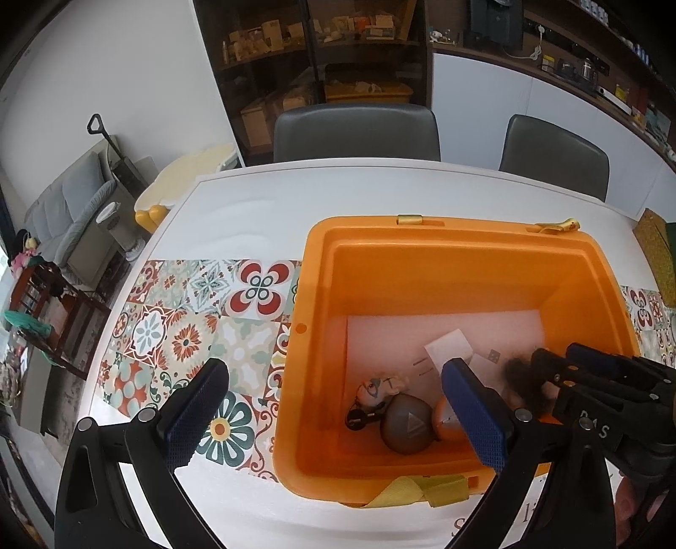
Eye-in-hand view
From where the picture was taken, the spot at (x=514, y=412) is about 6.6 centimetres away.
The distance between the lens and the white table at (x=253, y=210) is 46.0 centimetres.
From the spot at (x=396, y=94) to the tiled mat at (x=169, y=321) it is 108.5 centimetres.
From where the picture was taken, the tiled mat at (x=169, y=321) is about 34.3 centimetres away.
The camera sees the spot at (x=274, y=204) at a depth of 46.3 centimetres.
